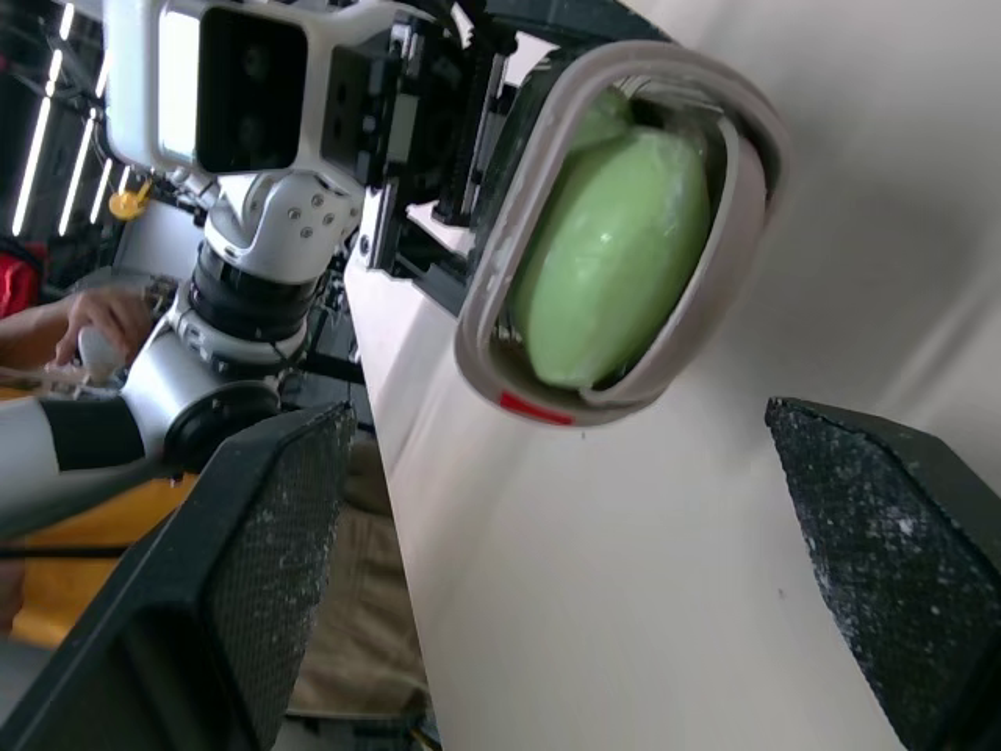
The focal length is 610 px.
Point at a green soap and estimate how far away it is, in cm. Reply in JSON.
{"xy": [617, 243], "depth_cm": 9.8}
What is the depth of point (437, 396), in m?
0.404
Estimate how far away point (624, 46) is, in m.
0.099
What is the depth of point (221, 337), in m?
0.308
